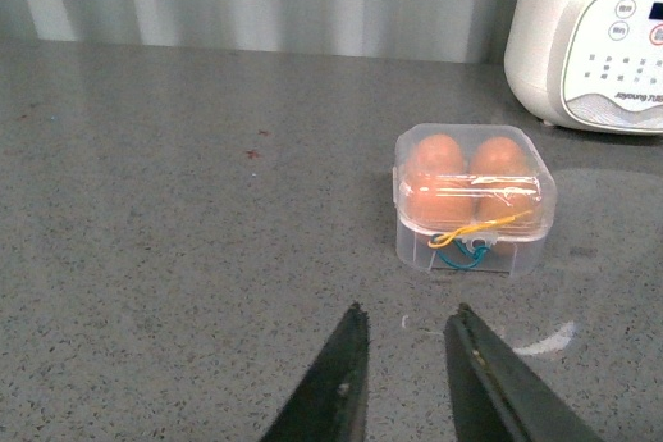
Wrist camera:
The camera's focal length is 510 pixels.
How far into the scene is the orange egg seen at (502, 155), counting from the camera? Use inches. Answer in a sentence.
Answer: It's roughly 13.6 in from the lens.
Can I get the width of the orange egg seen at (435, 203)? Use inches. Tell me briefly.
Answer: Just about 1.7 in.
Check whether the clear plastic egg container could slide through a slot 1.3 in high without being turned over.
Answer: nope
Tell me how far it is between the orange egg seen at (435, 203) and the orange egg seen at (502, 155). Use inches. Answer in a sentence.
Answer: It comes to 2.7 in.
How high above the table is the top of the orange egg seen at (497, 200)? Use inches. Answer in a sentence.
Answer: Its top is 2.4 in up.
